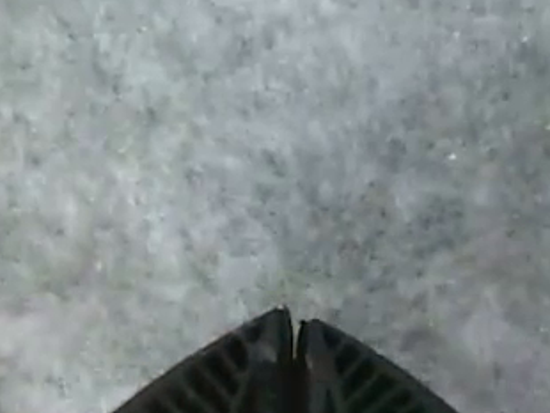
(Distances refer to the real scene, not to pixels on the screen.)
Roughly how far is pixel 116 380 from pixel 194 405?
1.27 inches

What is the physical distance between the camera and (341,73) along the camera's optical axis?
0.399 feet

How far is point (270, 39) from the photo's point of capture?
0.402ft

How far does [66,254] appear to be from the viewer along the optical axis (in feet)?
0.433

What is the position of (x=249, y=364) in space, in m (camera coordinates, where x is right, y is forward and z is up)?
(-0.004, 0.113, -0.022)

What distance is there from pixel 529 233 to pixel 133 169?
6.2 centimetres

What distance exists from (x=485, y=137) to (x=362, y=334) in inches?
1.44

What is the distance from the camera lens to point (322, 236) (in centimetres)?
12.6

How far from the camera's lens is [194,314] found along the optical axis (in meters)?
0.130

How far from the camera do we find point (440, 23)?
118mm

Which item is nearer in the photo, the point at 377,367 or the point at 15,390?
the point at 377,367

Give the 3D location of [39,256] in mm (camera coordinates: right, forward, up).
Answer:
(-37, 133, -8)

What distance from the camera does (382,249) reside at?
0.124 m

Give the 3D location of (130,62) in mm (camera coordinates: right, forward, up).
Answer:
(-22, 126, 22)

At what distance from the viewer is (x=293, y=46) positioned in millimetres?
122

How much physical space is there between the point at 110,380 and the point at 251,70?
5.6 centimetres

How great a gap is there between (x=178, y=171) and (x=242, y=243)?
0.015 metres

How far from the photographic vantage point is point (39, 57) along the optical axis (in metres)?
0.128
